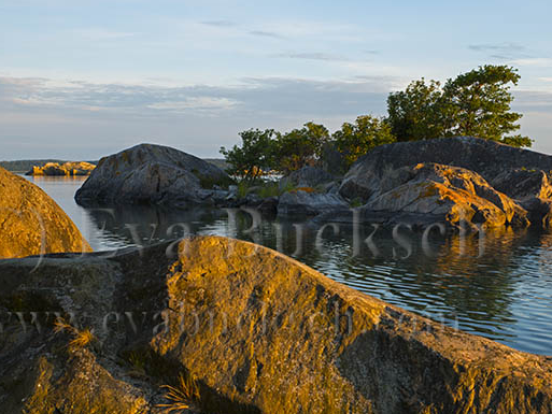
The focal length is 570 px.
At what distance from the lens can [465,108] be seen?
5782cm

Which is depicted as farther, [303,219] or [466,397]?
[303,219]

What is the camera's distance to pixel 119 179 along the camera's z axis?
63.5 m

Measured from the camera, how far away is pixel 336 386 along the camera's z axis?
18.3 feet

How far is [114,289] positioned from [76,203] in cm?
5369

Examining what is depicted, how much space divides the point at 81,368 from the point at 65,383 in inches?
7.4

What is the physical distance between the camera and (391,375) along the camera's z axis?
5.65m

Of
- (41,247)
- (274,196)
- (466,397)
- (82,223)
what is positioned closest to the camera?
(466,397)

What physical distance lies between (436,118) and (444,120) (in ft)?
2.99

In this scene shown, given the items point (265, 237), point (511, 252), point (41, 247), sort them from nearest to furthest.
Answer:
point (41, 247)
point (511, 252)
point (265, 237)

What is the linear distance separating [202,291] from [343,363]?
5.36ft

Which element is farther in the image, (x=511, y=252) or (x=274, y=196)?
(x=274, y=196)

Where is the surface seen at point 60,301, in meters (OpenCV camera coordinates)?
(-2.27, 1.00, 6.14)

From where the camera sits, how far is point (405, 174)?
39.7 m

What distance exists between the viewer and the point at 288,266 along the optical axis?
6.31m

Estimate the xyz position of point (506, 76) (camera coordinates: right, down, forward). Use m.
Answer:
(23.15, -13.08, 56.27)

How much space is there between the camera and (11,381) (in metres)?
5.59

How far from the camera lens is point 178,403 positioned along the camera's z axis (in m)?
5.52

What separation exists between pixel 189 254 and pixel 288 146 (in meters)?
62.8

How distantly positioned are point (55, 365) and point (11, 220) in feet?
12.0

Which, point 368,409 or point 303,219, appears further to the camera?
point 303,219

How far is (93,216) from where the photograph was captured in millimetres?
43152

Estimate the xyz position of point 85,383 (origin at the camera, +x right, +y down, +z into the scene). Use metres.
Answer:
(-1.81, 1.67, 5.54)
